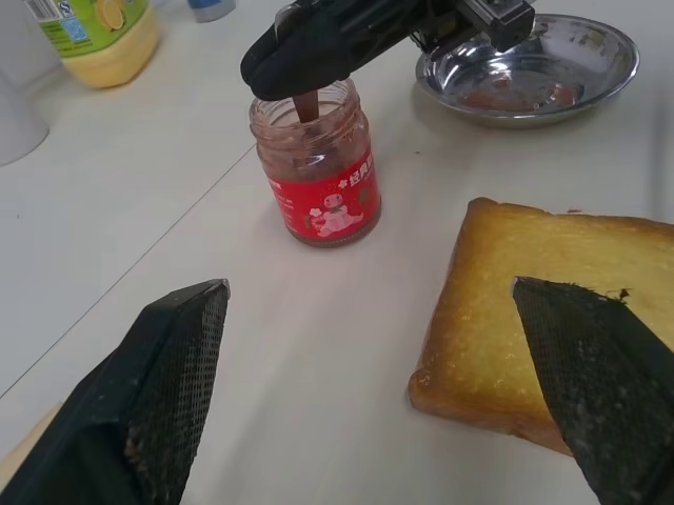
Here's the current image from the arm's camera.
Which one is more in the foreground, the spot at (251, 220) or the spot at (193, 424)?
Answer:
The spot at (193, 424)
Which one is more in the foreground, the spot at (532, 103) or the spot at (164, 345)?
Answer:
The spot at (164, 345)
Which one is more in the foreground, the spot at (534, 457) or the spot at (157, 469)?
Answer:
The spot at (157, 469)
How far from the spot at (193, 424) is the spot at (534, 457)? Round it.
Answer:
13cm
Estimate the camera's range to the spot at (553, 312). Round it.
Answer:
8cm
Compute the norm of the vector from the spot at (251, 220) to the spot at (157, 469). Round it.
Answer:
21cm
